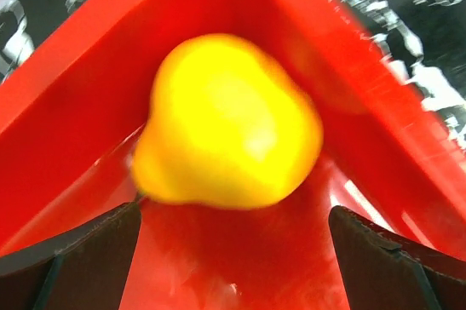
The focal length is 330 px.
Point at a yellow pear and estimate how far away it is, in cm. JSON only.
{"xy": [231, 140], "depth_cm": 12.2}
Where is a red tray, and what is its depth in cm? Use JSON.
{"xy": [233, 292], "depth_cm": 18.4}
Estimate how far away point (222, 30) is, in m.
0.150
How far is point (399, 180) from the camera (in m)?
0.134
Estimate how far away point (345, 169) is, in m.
0.174
